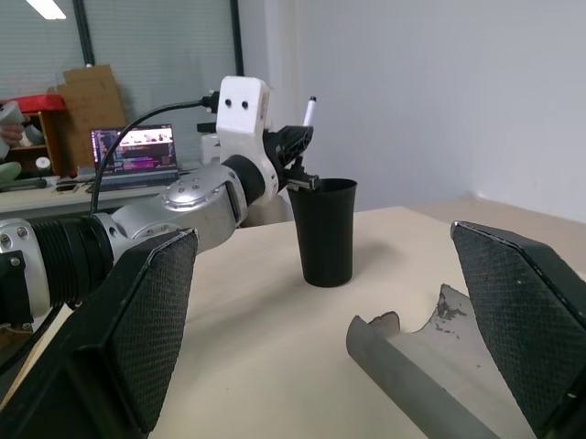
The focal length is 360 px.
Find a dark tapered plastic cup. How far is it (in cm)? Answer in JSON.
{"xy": [320, 246], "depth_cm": 40.7}
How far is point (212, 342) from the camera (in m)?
0.33
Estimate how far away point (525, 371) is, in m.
0.07
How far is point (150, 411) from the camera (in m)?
0.07
